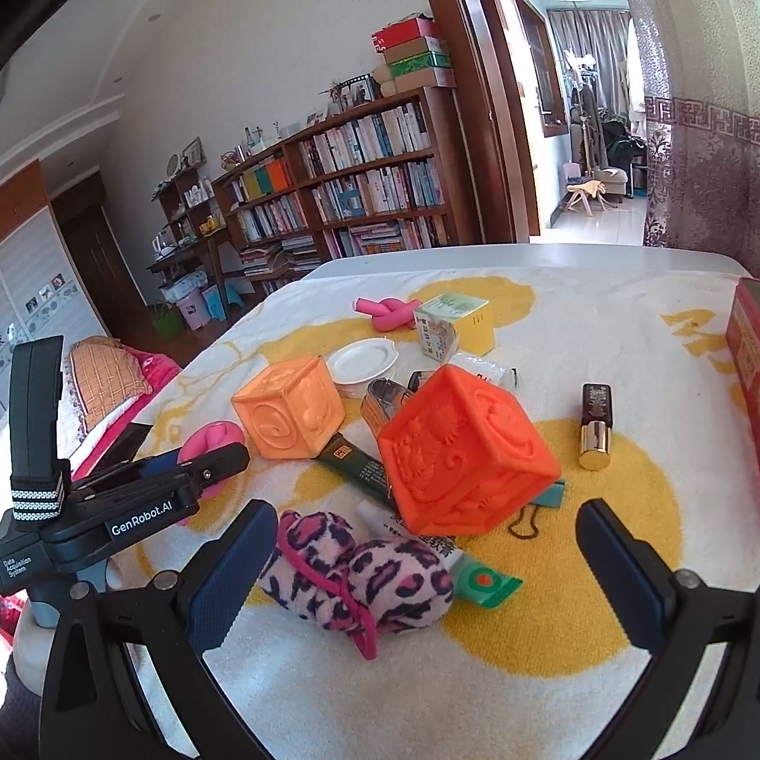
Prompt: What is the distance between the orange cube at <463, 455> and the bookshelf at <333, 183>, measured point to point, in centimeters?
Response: 175.3 cm.

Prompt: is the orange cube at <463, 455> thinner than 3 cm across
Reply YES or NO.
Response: NO.

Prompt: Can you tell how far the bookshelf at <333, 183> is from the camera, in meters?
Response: 1.456 m.

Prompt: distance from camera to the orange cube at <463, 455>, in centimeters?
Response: 13.2 cm.

